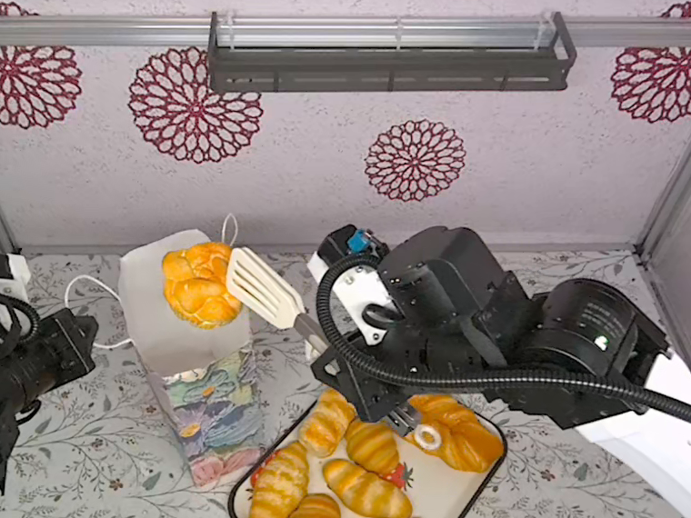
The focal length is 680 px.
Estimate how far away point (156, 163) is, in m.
1.140
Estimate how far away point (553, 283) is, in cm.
119.8
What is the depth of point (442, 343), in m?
0.475
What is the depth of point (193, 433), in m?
0.840
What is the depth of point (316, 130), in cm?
110.3
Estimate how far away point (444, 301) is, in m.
0.437
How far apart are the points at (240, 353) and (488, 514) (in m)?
0.422
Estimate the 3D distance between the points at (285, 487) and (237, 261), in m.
0.381
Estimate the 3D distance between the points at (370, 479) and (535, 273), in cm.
53.2
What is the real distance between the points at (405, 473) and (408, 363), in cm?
50.3
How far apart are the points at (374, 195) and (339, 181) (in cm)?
7.3
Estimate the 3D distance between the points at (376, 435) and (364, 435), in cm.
1.8
